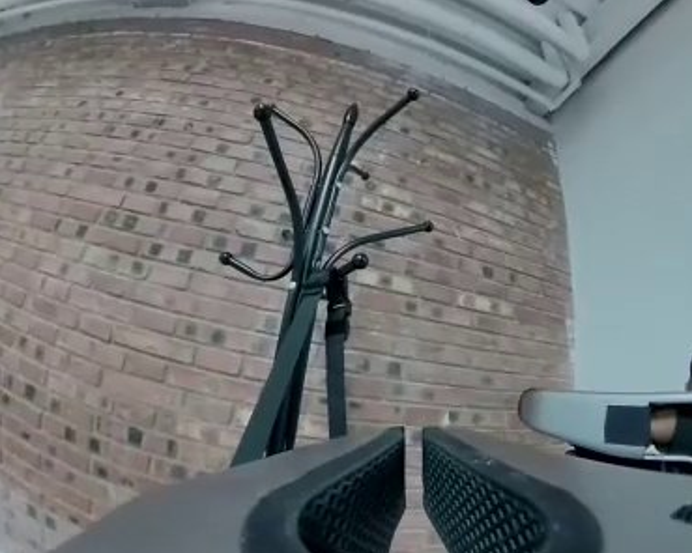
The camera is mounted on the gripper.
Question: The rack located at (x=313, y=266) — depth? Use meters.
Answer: 0.432 m

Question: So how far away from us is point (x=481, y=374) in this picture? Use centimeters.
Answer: 72.6 cm

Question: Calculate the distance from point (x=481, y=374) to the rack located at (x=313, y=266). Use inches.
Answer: 24.0 in

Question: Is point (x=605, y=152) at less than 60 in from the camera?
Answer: yes

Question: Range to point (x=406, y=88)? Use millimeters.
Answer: 1045 mm

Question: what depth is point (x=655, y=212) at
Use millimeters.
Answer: 569 mm

